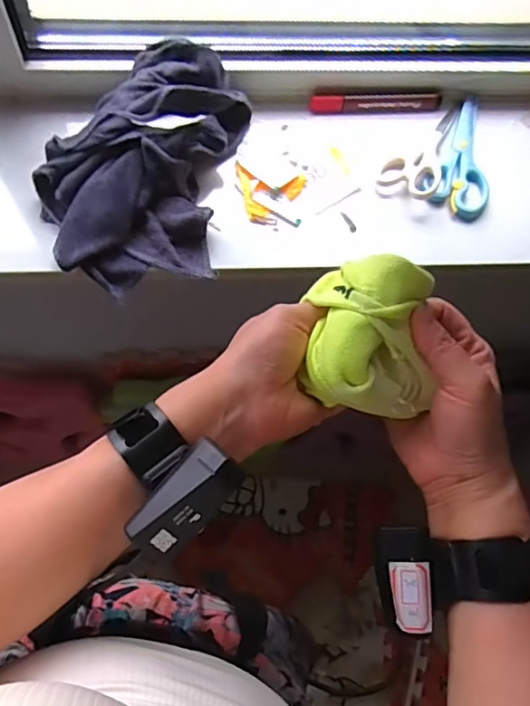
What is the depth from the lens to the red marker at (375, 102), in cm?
52.5
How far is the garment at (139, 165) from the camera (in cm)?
47.5
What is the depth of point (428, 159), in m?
0.51
